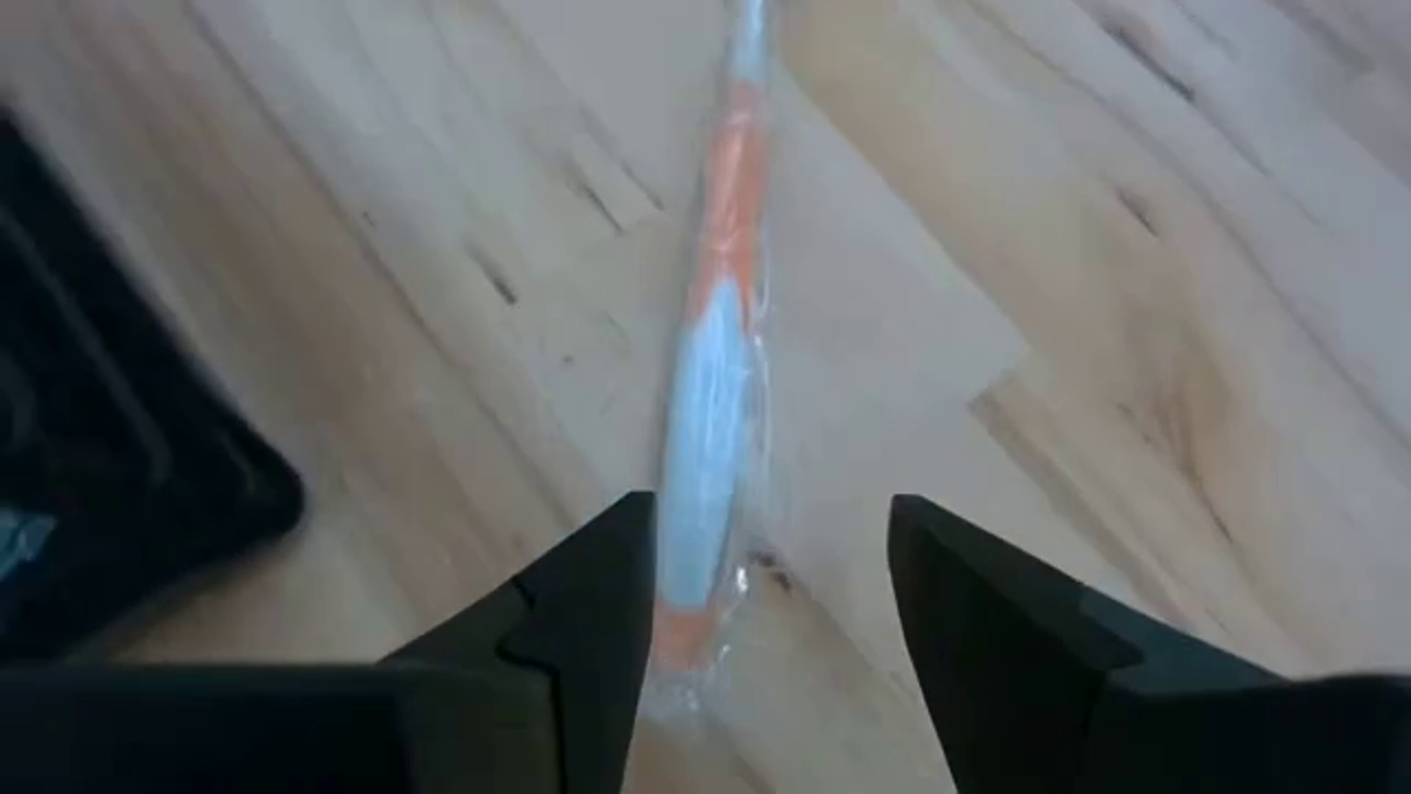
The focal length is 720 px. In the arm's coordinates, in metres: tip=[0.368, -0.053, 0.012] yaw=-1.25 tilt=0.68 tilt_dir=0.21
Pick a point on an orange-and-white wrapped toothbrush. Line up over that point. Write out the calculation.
Orange-and-white wrapped toothbrush: pixel (717, 398)
Spot straight below the gripper: (750, 540)
Gap right in the image: about -0.006 m
Gap up in the image: about 0.026 m
Image right, in the arm's axes = (cos(yaw), sin(yaw)) = (cos(-1.25), sin(-1.25)) = (0.315, -0.949)
Image up, in the arm's axes = (-sin(yaw), cos(yaw)) = (0.949, 0.315)
Move = gap right * image right + gap up * image up = -0.006 * (0.315, -0.949) + 0.026 * (0.949, 0.315) = (0.023, 0.014) m
New position = tip + move = (0.368, -0.053) + (0.023, 0.014) = (0.391, -0.039) m
Length of the move = sqrt(0.023^2 + 0.014^2) = 0.027 m
Already lined up (within 0.02 m)? 0.027 >= 0.02, so no
